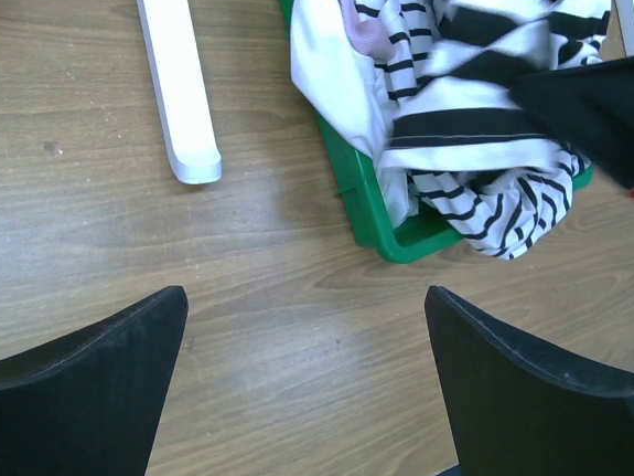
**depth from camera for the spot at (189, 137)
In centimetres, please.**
Maybe 28.6 centimetres.

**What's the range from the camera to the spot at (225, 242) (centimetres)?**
31.2 centimetres.

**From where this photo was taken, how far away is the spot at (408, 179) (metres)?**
Looks like 0.313 metres.

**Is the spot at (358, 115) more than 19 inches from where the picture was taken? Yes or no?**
No.

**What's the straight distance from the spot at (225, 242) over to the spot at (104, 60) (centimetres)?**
Straight line: 14.5 centimetres.

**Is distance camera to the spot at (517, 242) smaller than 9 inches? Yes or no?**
No.

